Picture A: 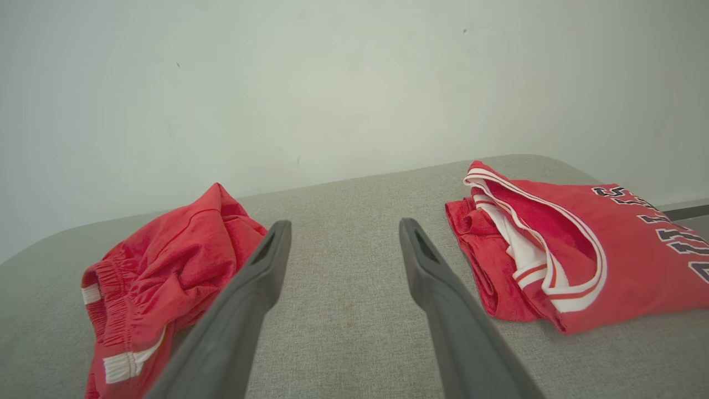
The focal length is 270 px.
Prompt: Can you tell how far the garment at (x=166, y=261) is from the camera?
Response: 21.2 centimetres

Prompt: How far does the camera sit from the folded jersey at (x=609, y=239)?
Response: 21.6 centimetres

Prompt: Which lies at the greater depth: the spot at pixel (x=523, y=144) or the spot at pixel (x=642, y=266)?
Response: the spot at pixel (x=523, y=144)

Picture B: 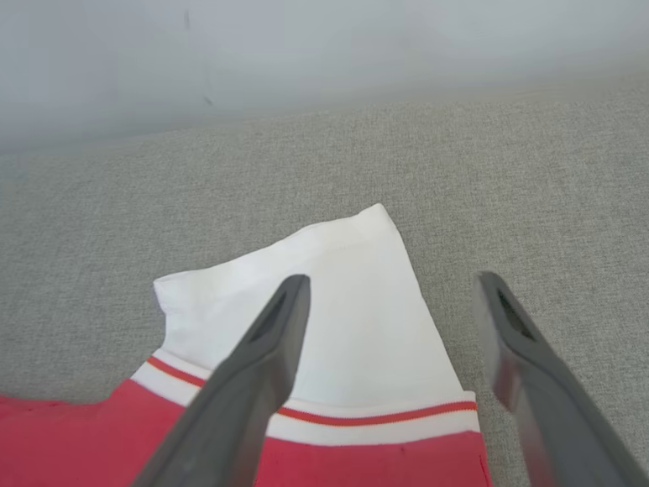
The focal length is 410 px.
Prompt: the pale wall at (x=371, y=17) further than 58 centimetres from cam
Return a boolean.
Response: false

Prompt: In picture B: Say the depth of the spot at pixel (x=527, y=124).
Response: 25.0 centimetres

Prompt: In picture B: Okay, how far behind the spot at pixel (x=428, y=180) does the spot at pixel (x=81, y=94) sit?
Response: 23.0 centimetres

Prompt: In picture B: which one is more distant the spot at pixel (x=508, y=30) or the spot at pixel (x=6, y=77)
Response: the spot at pixel (x=6, y=77)

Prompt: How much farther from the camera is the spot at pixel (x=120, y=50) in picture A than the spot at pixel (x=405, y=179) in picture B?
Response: 27.1 centimetres

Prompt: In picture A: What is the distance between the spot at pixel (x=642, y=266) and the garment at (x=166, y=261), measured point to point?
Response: 36.8 centimetres

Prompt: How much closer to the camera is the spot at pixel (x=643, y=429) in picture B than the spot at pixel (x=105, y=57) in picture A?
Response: 37.5 centimetres

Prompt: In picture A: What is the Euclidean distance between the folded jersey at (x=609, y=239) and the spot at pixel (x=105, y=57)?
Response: 85.1 centimetres

